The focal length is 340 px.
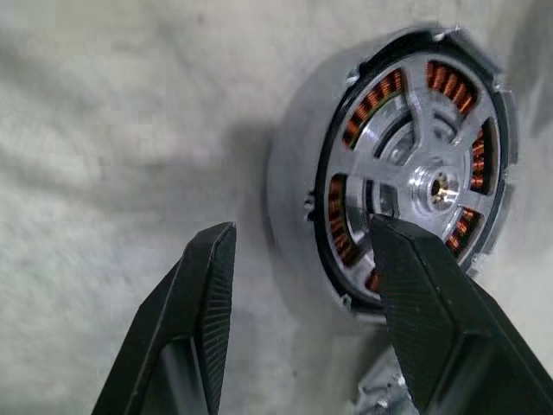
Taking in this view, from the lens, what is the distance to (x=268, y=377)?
4.93 inches

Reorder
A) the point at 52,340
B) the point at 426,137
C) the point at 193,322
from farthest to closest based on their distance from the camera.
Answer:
the point at 426,137 → the point at 52,340 → the point at 193,322

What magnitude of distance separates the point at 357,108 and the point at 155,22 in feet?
0.202

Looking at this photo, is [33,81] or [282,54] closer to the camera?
[33,81]

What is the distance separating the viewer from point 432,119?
11.4 cm

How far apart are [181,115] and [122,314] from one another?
0.193ft

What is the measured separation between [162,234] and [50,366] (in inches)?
1.78

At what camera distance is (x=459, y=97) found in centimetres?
12.0

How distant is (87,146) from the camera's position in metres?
0.087

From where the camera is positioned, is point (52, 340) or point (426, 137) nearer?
point (52, 340)

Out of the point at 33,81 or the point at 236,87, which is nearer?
the point at 33,81

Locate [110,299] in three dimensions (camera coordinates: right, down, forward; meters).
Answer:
(-0.045, 0.025, 0.095)

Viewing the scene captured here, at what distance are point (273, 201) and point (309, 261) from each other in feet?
0.073

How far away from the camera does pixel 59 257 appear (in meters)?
0.087

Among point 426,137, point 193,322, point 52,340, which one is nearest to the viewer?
point 193,322

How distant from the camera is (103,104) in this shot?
0.087 m

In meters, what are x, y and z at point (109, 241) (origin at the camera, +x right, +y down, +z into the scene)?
(-0.044, 0.009, 0.093)

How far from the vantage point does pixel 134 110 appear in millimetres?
90

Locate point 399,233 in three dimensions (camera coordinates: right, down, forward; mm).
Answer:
(33, 6, 88)

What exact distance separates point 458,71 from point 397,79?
28 millimetres

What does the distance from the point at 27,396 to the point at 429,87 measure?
0.496ft

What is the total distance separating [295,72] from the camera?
0.110m

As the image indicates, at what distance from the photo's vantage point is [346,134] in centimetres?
10.6
